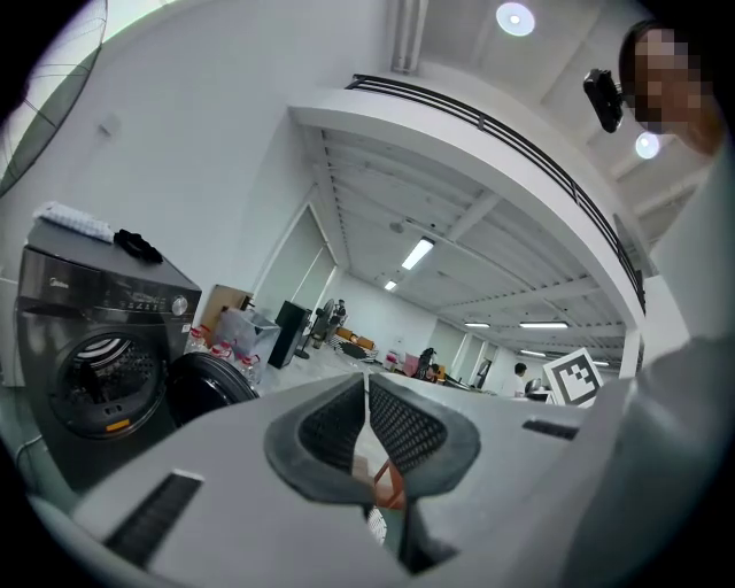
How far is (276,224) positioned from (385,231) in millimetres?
1898

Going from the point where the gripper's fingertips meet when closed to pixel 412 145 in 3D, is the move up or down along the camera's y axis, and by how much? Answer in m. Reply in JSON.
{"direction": "up", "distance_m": 1.201}

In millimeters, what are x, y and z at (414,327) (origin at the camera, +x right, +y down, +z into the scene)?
(1678, 1332, 5984)

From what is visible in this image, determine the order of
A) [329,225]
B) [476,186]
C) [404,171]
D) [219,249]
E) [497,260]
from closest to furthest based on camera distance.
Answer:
[219,249], [476,186], [404,171], [497,260], [329,225]

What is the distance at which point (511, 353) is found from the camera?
5.490 metres

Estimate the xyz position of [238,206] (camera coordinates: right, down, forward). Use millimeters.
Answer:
(-1124, -740, 1225)

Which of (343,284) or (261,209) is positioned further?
(343,284)

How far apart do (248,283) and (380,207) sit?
210.0 cm

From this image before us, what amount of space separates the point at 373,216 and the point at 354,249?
6.262 feet

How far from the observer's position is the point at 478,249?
2.323 m

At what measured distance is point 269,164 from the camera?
1.291 m

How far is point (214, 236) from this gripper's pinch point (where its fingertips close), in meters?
1.698

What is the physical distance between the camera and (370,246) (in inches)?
157.11

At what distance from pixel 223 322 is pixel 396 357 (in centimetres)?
546.2

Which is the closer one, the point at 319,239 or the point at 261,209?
the point at 261,209

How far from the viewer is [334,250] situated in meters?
4.636

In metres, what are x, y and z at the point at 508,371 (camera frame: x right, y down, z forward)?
(5.591, 3.213, 5.382)

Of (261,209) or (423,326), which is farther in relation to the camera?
(423,326)

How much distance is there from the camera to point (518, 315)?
3.569 meters

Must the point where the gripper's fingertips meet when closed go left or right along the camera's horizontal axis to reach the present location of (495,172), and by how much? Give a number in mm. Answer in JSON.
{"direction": "right", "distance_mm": 959}

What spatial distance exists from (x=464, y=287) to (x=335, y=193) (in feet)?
10.952

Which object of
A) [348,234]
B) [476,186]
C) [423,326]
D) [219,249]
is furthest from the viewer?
[423,326]

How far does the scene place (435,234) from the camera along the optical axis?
84.85 inches

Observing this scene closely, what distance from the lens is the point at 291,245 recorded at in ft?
8.712

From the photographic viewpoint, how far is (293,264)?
3038 mm

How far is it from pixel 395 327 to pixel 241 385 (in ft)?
19.162

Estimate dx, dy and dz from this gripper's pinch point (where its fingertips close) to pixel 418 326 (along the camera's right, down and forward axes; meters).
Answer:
(1.840, 1.242, 5.877)
